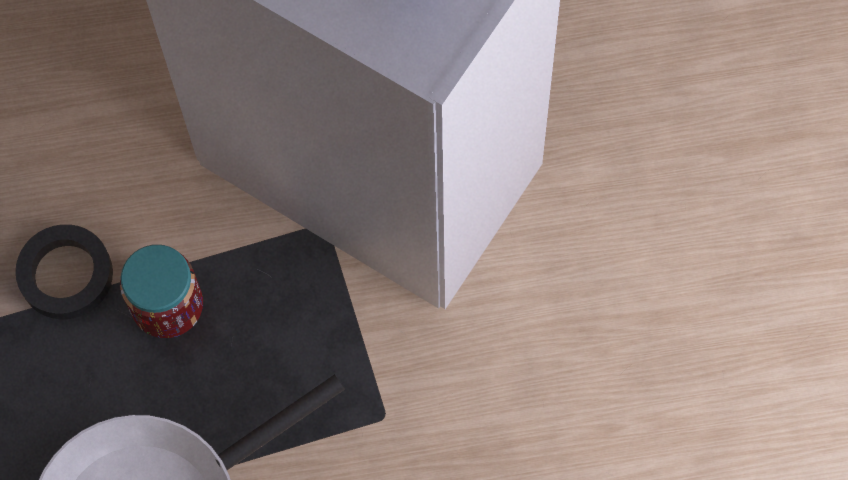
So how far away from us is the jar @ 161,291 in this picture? ~7.7 feet.
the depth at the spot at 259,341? ~7.9 feet.
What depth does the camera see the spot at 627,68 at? ~8.3 feet.
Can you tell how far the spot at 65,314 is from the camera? ~7.9 feet.
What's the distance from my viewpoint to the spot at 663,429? ~7.8 feet.
